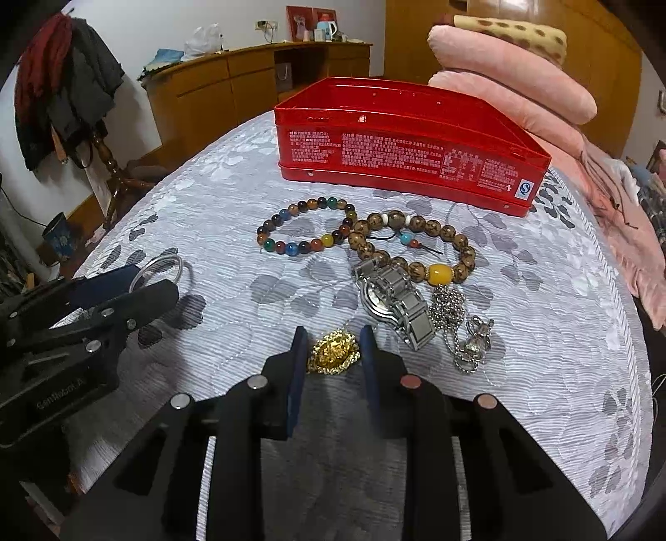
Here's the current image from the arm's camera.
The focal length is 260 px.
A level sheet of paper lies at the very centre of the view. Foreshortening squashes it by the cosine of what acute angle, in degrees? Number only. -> 39
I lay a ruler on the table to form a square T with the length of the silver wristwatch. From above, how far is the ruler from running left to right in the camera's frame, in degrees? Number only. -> 30
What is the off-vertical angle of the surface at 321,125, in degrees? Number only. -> 1
